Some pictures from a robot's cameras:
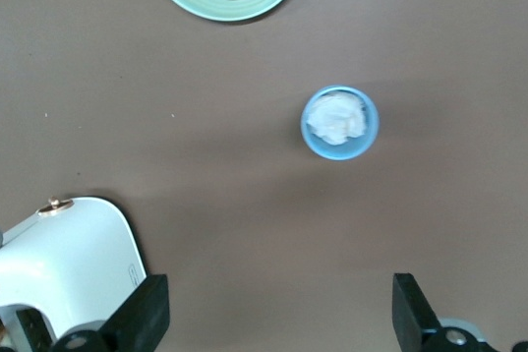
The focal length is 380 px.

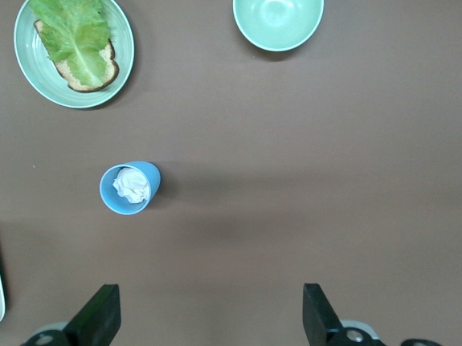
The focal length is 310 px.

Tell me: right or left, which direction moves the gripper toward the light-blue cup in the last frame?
left
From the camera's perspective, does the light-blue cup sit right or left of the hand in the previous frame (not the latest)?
right
